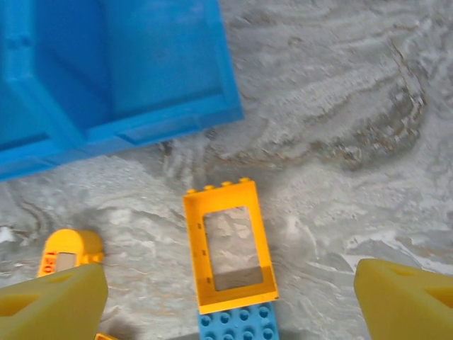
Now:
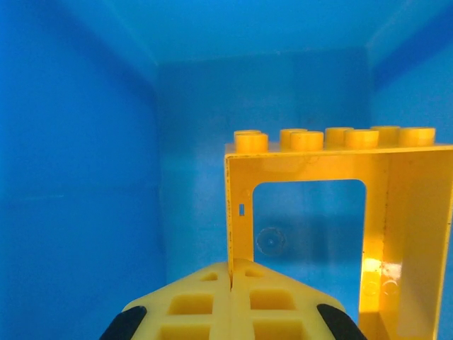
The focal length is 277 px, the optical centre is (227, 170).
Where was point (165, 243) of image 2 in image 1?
[110, 66]
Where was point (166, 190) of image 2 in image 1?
[109, 44]
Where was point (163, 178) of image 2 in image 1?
[108, 39]
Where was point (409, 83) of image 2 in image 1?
out of view
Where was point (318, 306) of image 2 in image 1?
on the gripper
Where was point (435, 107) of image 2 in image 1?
out of view
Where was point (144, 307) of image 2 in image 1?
on the gripper
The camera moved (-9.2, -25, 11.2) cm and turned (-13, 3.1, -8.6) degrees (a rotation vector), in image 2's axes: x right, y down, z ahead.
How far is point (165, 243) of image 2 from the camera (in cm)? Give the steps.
Match in image 1: (110, 66)
Lens distortion: small
Without the rotation = (110, 66) rotated by (13, -3.1, 8.6) degrees = (100, -39)
Disparity in y = -39 - 243 = -282 px
Pixels from centre = -39 - 170 = -209 px
Depth = (focal length * move down - pixels from centre * move ahead) / disparity = (277 * (-25) - (-209) * 11.2) / (-282) = (-6925 - (-2340.8)) / (-282) = -4584.2 / (-282) = 16.3 cm
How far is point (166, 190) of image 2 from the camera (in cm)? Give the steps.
Match in image 1: (109, 44)
Lens distortion: small
Without the rotation = (109, 44) rotated by (13, -3.1, 8.6) degrees = (100, -69)
Disparity in y = -69 - 190 = -259 px
Pixels from centre = -69 - 170 = -239 px
Depth = (focal length * move down - pixels from centre * move ahead) / disparity = (277 * (-25) - (-239) * 11.2) / (-259) = (-6925 - (-2676.8)) / (-259) = -4248.2 / (-259) = 16.4 cm
